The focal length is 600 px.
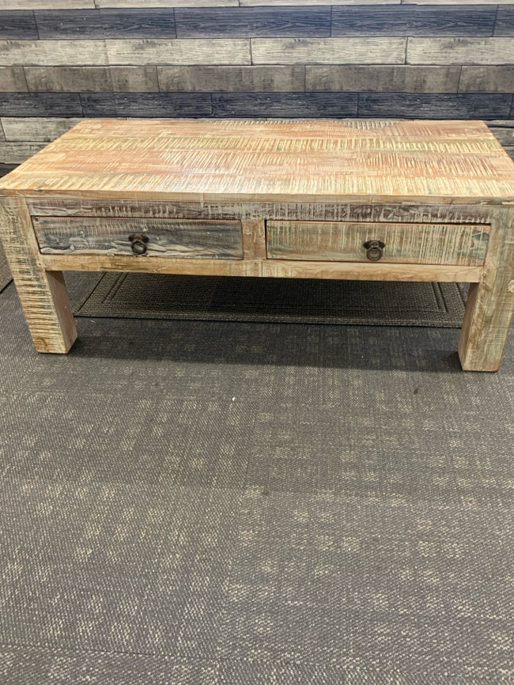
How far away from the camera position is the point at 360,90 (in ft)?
7.76

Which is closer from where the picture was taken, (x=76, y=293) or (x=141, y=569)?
(x=141, y=569)

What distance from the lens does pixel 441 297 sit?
6.57ft

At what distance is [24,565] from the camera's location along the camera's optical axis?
1.20 m

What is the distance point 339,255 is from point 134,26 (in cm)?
146

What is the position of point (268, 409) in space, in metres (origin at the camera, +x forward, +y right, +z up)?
(1.56, 0.03, -0.18)

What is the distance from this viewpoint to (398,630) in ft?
3.46

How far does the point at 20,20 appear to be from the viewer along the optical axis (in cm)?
240

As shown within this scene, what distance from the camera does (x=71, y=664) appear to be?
104 centimetres

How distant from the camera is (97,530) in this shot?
4.16 feet

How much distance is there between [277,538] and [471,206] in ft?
2.94

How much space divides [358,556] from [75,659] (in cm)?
56

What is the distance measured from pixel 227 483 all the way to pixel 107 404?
44cm

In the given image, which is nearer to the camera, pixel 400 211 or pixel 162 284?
pixel 400 211

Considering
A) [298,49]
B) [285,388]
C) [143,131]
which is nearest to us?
[285,388]

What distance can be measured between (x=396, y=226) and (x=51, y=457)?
3.33 feet

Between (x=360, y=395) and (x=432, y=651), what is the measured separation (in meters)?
0.70

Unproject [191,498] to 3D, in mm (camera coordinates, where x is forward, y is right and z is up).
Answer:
(1326, -145, -348)

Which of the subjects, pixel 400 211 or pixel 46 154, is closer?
pixel 400 211

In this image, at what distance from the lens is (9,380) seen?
1707mm

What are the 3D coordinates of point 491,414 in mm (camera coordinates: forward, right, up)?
(1518, 601, -183)

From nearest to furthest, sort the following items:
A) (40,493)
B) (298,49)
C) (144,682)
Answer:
(144,682) < (40,493) < (298,49)

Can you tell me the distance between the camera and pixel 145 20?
7.64 feet
